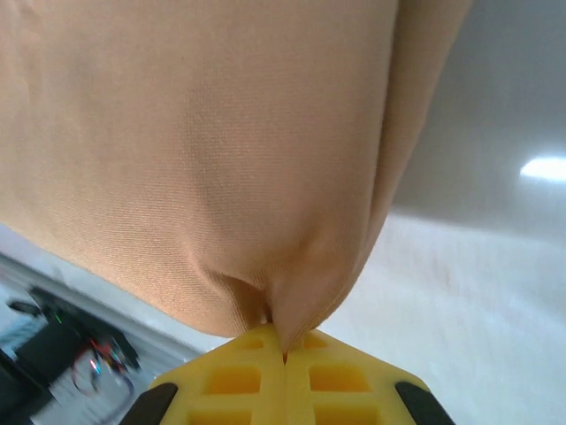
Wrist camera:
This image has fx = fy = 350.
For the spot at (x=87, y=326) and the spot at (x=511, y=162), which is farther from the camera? the spot at (x=87, y=326)
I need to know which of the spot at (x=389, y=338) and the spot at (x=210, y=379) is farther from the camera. the spot at (x=389, y=338)
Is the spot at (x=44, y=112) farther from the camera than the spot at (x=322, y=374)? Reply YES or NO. YES
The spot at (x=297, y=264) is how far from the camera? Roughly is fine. ~84 millimetres
